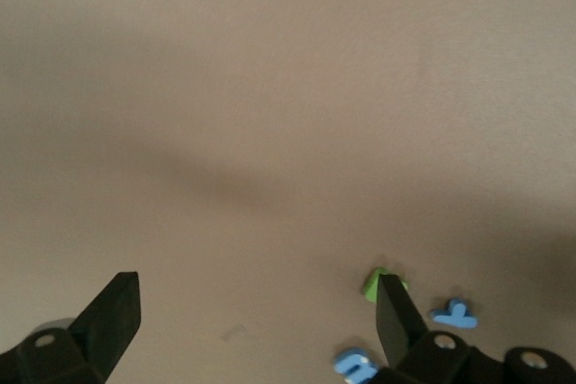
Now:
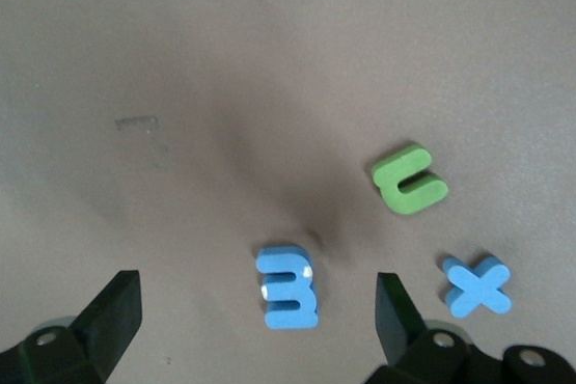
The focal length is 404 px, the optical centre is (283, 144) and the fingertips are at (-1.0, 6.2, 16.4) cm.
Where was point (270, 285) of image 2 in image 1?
[349, 377]
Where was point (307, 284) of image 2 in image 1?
[368, 366]
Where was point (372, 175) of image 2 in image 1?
[365, 296]
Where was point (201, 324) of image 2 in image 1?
out of view
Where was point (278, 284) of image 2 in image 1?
[353, 374]
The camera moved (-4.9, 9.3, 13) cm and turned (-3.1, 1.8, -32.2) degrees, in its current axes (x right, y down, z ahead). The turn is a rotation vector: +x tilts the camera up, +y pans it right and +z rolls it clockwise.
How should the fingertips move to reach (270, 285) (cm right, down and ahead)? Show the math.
In image 1: (349, 377)
Lens distortion: small
Without the rotation = (349, 377) rotated by (3.1, -1.8, 32.2) degrees = (211, 346)
Disparity in y = 346 - 285 = 61 px
Pixels from centre = 346 - 144 = 202 px
Depth = (focal length · move down - pixels from centre · move ahead) / disparity = (404 · 9.3 - 202 · 13) / 61 = (3757.2 - 2626) / 61 = 1131.2 / 61 = 18.5 cm
Right of the camera = (x - centre x) · depth / focal length = (270 - 283) · 18.5 / 404 = -0.6 cm
Down from the camera = (y - centre y) · depth / focal length = (285 - 144) · 18.5 / 404 = 6.5 cm
From the fingertips = (right, down, depth) - fingertips = (-0.6, 6.5, 18.5) - (-1.0, 6.2, 16.4) = (0.4, 0.3, 2.1) cm
Between the fingers? no
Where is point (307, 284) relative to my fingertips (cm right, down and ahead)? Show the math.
In image 1: (368, 366)
Lens distortion: small
Without the rotation = (368, 366) rotated by (3.1, -1.8, 32.2) degrees = (232, 346)
Disparity in x = 232 - 307 = -75 px
Pixels from centre = 232 - 283 = -51 px
Depth = (focal length · move right - pixels from centre · move ahead) / disparity = (404 · (-4.9) - (-51) · 13) / (-75) = (-1979.6 - (-663)) / (-75) = -1316.6 / (-75) = 17.6 cm
Right of the camera = (x - centre x) · depth / focal length = (307 - 283) · 17.6 / 404 = 1.0 cm
Down from the camera = (y - centre y) · depth / focal length = (284 - 144) · 17.6 / 404 = 6.1 cm
From the fingertips = (right, down, depth) - fingertips = (1.0, 6.1, 17.6) - (-1.0, 6.2, 16.4) = (2.0, -0.1, 1.2) cm
Between the fingers? maybe
